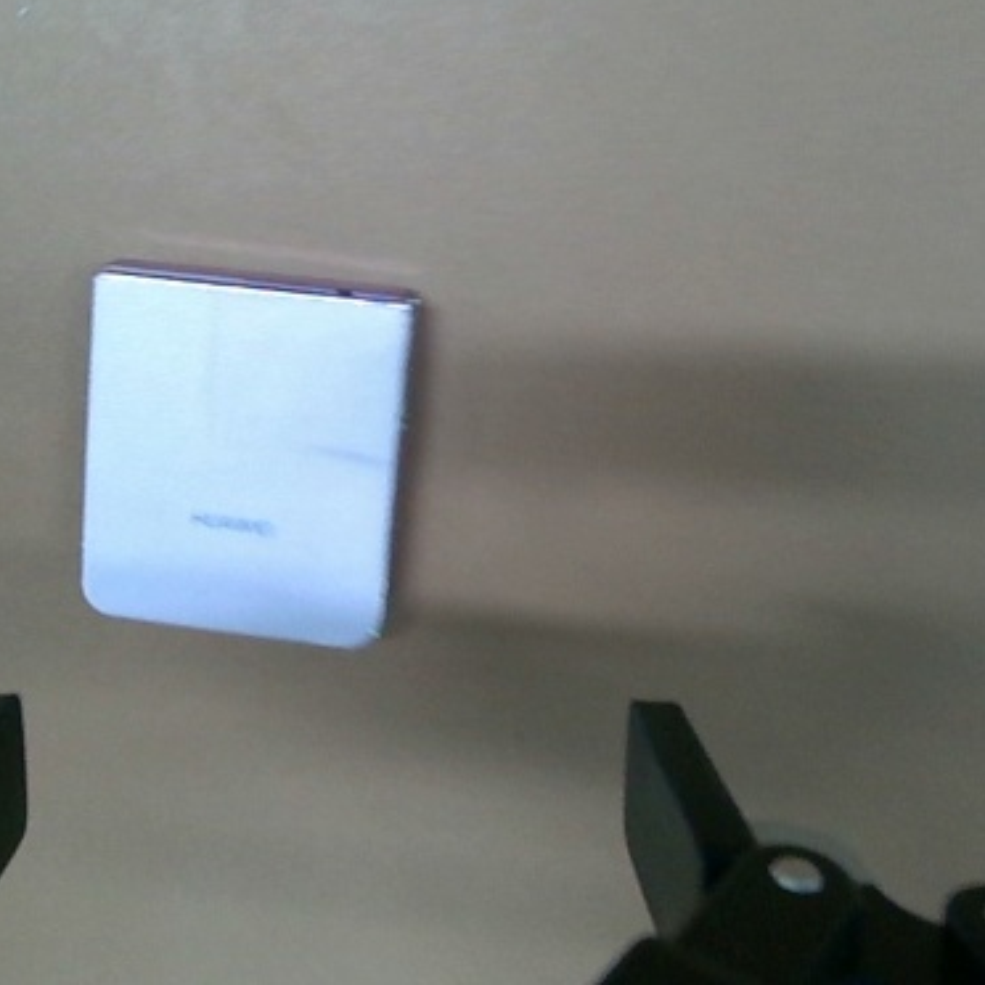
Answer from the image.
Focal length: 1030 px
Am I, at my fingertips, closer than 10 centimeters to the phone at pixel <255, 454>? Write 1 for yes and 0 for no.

1

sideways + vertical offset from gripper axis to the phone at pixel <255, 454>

2.3 centimeters left; 2.8 centimeters up

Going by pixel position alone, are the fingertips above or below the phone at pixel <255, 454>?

below

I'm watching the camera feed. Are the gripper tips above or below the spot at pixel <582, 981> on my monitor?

above

